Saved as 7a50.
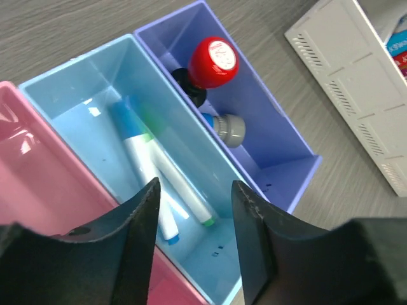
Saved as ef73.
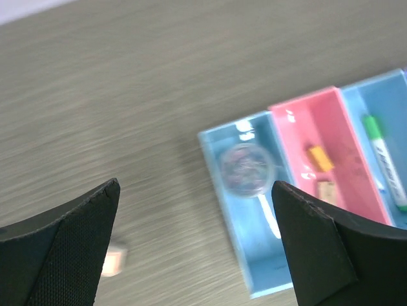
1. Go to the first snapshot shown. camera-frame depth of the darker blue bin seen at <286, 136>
225 mm
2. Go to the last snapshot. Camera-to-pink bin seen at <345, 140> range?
270 mm
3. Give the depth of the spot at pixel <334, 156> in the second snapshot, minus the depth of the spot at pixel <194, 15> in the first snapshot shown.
101 mm
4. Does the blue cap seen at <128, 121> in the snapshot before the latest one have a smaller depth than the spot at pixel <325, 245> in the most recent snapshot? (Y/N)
N
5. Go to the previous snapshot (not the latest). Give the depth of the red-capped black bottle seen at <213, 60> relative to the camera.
176 mm
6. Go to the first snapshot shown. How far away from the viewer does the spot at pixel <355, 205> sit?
352 mm
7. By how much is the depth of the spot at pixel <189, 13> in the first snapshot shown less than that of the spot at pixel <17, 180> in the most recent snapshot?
132 mm
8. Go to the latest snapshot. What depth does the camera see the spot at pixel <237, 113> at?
334 mm
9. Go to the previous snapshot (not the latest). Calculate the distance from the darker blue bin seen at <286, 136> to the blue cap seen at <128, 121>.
138 mm
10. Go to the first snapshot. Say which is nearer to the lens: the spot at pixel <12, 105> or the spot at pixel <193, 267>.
the spot at pixel <12, 105>
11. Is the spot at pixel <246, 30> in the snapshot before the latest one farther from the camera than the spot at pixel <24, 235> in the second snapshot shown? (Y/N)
Y
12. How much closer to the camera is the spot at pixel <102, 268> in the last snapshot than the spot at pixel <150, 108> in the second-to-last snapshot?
75 mm
